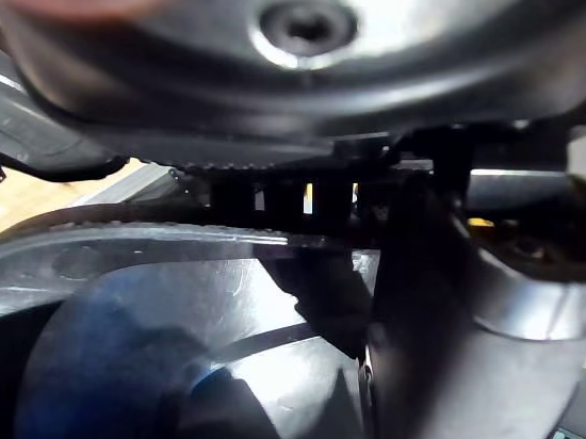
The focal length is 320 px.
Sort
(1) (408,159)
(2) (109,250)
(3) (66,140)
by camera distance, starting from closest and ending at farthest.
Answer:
(1) (408,159)
(2) (109,250)
(3) (66,140)

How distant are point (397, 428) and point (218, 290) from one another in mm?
73

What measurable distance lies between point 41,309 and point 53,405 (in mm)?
50

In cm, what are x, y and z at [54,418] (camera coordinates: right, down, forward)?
(-9.5, 7.9, 12.5)

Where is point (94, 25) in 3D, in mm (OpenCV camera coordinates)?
(-26, -26, 46)

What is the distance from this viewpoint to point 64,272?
10.0 centimetres

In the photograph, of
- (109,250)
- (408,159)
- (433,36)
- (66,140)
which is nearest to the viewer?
(433,36)

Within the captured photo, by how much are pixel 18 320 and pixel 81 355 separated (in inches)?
0.97

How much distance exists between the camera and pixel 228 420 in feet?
0.426

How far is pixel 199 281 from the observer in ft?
0.377

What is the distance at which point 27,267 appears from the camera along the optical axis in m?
0.094

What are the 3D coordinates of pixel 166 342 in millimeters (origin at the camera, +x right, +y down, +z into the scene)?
(-48, 47, 121)

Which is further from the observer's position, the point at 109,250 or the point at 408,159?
the point at 109,250

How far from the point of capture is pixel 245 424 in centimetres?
13.0

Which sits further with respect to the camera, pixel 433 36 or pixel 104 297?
pixel 104 297

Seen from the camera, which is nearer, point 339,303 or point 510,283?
point 510,283

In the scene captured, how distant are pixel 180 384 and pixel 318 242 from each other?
86 mm

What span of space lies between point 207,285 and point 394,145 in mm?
83

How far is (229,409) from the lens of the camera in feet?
0.424

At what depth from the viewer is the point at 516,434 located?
55 millimetres

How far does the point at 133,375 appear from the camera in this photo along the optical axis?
0.414 ft

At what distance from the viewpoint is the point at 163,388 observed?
12.8 centimetres

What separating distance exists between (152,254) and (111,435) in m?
0.085
